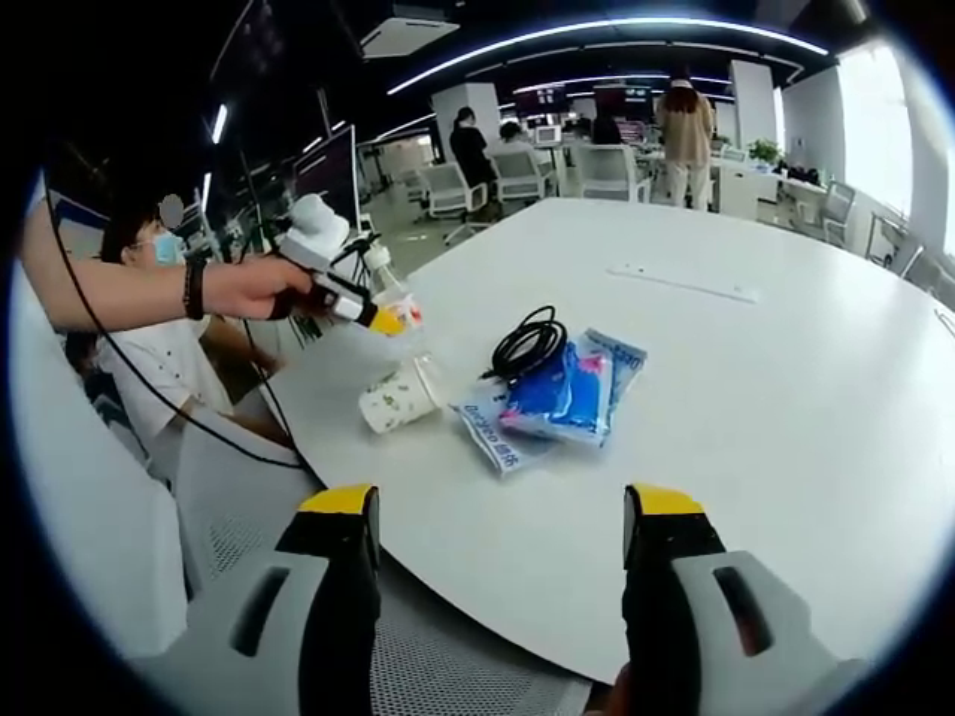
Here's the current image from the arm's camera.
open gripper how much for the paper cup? 5.4 cm
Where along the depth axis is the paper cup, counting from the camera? 32.4 cm
